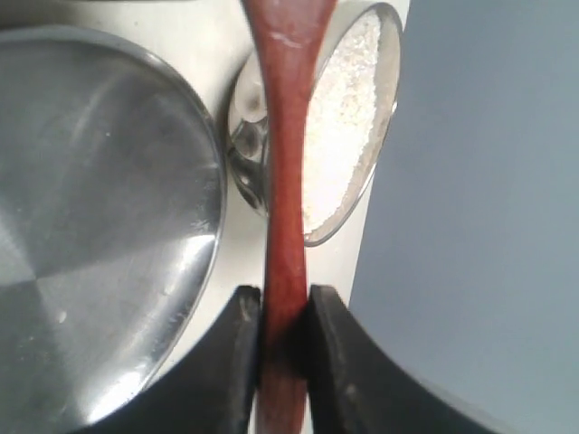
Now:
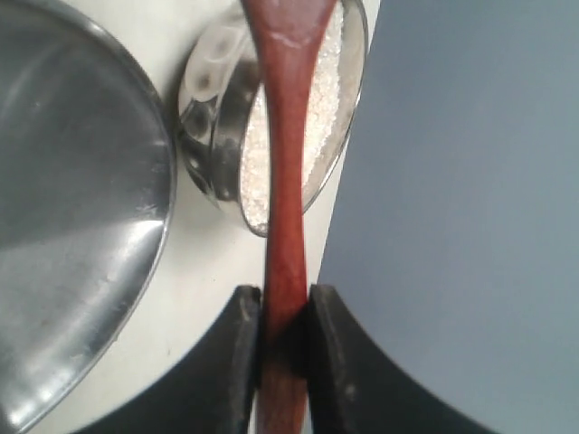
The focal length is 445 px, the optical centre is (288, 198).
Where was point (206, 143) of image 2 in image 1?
[257, 160]
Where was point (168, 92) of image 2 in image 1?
[219, 114]
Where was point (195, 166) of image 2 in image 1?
[246, 183]
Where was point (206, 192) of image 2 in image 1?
[256, 206]
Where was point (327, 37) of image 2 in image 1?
[366, 51]
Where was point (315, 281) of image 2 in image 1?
[350, 286]
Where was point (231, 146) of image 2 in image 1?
hidden
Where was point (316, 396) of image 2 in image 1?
on the gripper
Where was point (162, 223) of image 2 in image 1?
[213, 237]
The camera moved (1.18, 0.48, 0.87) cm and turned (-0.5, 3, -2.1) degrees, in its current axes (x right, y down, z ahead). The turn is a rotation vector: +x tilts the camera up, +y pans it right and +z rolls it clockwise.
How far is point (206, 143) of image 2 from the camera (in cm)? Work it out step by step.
In image 1: (257, 160)
Lens distortion: small
With the camera's turn undone = (257, 160) rotated by (0.5, -3, 2.1) degrees = (235, 154)
Parallax in x = 235 - 206 = 29 px
Pixels from centre = 235 - 288 = -53 px
Depth = (focal length * move right - pixels from centre * move ahead) / parallax = (445 * 1.18 - (-53) * 0.87) / 29 = (525.1 - (-46.11)) / 29 = 571.21 / 29 = 19.7 cm
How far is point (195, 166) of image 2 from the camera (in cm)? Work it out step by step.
In image 1: (246, 183)
Lens distortion: small
With the camera's turn undone = (246, 183) rotated by (0.5, -3, 2.1) degrees = (223, 177)
Parallax in x = 223 - 195 = 28 px
Pixels from centre = 223 - 288 = -65 px
Depth = (focal length * move right - pixels from centre * move ahead) / parallax = (445 * 1.18 - (-65) * 0.87) / 28 = (525.1 - (-56.55)) / 28 = 581.65 / 28 = 20.8 cm
